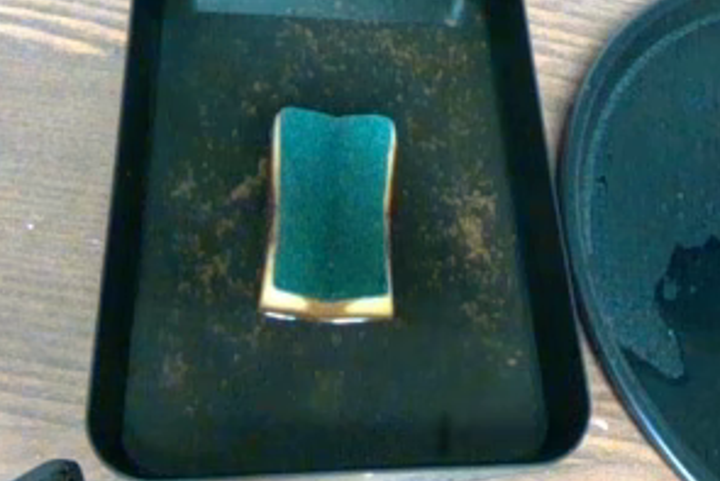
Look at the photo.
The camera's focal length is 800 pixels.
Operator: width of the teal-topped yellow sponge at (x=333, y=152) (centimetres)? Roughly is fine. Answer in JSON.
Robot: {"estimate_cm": 5}
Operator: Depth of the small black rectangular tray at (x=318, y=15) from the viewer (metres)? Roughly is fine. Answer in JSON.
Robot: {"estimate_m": 0.41}
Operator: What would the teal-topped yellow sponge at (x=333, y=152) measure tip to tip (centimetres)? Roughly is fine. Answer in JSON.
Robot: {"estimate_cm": 9}
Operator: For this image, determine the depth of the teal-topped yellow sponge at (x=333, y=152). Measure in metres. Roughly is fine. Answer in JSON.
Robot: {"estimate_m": 0.35}
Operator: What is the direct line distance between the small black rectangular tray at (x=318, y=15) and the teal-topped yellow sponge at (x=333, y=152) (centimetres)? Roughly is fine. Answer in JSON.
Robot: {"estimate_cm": 10}
